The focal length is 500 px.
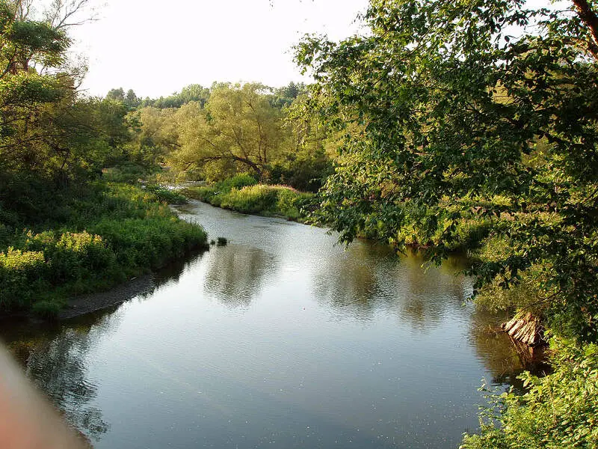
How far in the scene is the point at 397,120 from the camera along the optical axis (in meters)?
6.98

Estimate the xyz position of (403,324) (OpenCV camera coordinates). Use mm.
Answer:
(3145, 3010, 15023)

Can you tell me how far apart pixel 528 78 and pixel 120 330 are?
1210cm

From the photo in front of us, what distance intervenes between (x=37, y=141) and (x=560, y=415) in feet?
73.3

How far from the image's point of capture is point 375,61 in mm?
7105

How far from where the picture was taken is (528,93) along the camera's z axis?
6.61m

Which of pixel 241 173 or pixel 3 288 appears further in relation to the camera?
pixel 241 173

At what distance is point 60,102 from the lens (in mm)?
23953

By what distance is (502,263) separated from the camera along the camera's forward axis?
23.4 ft

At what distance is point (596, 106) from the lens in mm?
6699

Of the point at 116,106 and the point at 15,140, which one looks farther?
the point at 116,106

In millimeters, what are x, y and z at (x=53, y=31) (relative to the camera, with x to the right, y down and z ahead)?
(-9944, -7795, 20172)

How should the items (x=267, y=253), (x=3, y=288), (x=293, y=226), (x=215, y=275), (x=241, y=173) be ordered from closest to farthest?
1. (x=3, y=288)
2. (x=215, y=275)
3. (x=267, y=253)
4. (x=293, y=226)
5. (x=241, y=173)

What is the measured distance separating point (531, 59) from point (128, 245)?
1607cm

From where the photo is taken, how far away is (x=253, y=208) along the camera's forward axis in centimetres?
3775

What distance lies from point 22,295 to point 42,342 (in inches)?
81.2

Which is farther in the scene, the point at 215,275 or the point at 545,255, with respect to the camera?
the point at 215,275

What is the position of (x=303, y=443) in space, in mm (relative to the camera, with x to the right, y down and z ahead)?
(87, 3926, 8945)

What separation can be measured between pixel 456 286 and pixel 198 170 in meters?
35.1

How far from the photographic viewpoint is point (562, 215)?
7348 mm

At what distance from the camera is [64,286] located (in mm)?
15477

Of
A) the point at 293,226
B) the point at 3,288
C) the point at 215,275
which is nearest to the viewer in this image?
the point at 3,288

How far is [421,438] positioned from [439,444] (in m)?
0.34
